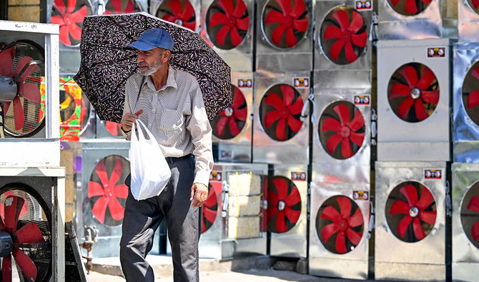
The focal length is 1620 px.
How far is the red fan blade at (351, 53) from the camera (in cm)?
1586.7
